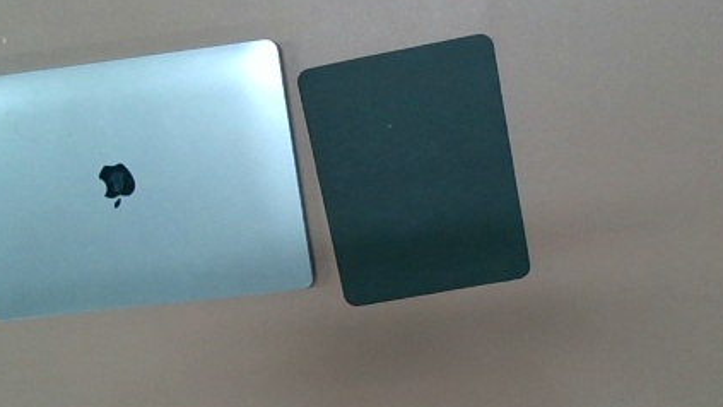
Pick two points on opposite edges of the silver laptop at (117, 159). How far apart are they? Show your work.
Real size ≈ 21.0 cm
Edges: (104, 61), (137, 305)
Size in pixels = sqrt((137 - 104)^2 + (305 - 61)^2) = 246 px
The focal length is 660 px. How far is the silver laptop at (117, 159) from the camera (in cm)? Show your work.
Distance from the camera = focal length * real size / size in pixels = 660 * 21.0 / 246 = 56.3 cm
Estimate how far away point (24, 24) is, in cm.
54.7
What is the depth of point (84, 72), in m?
0.545
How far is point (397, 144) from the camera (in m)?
0.549
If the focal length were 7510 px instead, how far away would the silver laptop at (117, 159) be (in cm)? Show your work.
Distance from the camera = focal length * real size / size in pixels = 7510 * 21.0 / 246 = 641.1 cm
